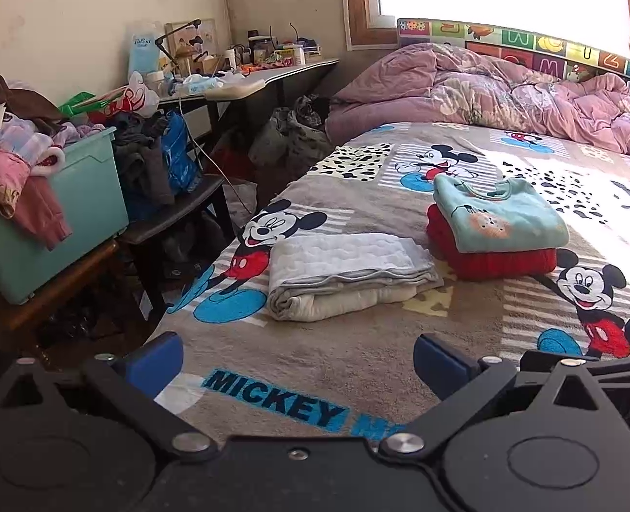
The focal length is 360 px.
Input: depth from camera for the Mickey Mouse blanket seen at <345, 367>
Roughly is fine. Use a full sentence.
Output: The distance from the camera to the Mickey Mouse blanket seen at <345, 367> is 42 centimeters.
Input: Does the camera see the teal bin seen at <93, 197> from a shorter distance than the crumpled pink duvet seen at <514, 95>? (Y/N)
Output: Y
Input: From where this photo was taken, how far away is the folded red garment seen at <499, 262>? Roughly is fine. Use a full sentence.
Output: The depth of the folded red garment seen at <499, 262> is 52 centimeters.
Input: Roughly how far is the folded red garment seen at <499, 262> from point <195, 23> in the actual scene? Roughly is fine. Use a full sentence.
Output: Measured point to point, the folded red garment seen at <499, 262> and point <195, 23> are 160 centimeters apart.
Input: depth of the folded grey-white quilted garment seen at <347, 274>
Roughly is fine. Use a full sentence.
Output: The scene depth at the folded grey-white quilted garment seen at <347, 274> is 51 centimeters.
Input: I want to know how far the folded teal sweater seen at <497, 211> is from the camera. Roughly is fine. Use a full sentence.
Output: The distance between the camera and the folded teal sweater seen at <497, 211> comes out to 53 centimeters.
